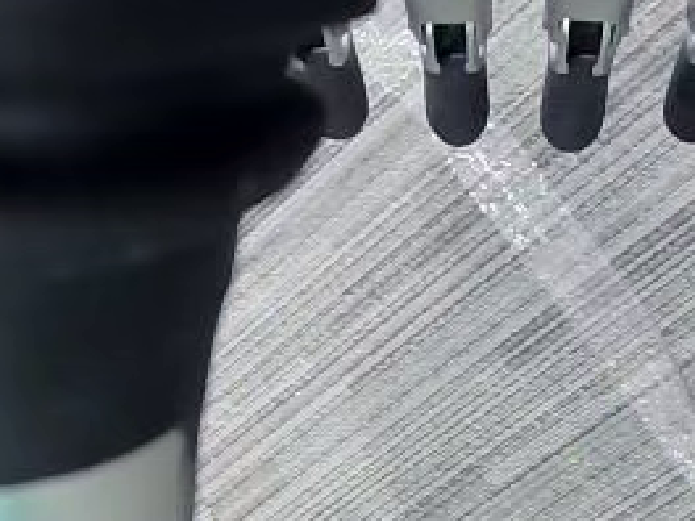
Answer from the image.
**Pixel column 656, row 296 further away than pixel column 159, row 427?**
Yep.

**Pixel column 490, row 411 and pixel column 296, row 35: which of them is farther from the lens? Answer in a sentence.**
I'd go with pixel column 490, row 411.

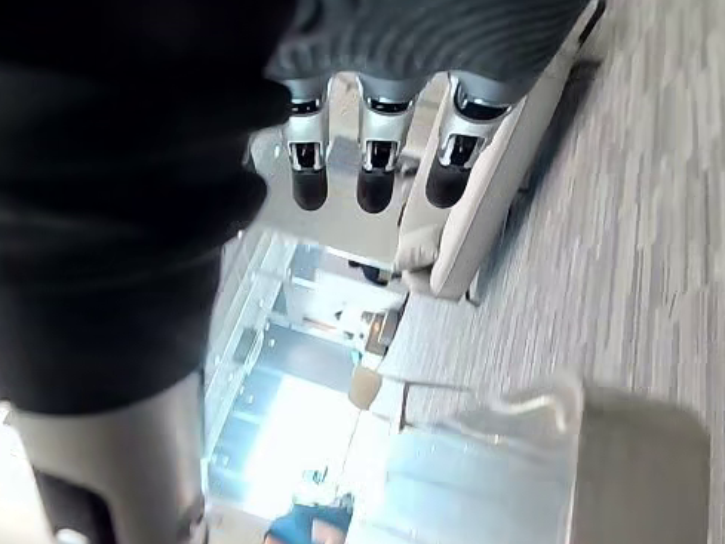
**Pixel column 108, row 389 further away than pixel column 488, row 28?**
Nope.

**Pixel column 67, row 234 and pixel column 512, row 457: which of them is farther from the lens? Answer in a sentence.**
I'd go with pixel column 512, row 457.

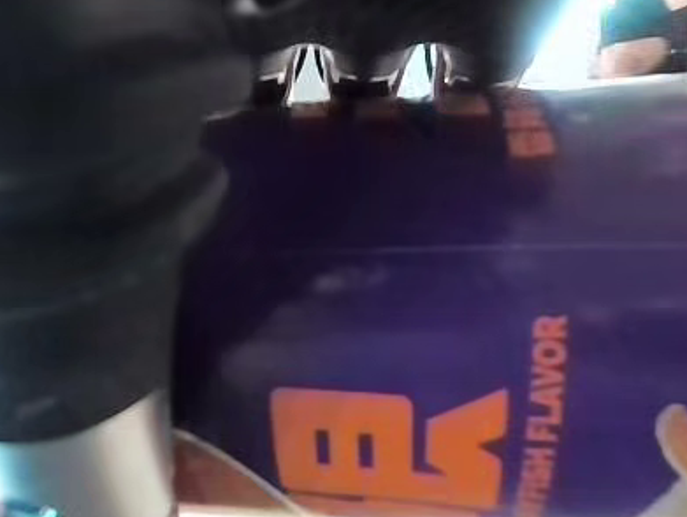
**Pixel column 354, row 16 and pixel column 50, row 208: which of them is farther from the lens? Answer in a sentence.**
I'd go with pixel column 354, row 16.

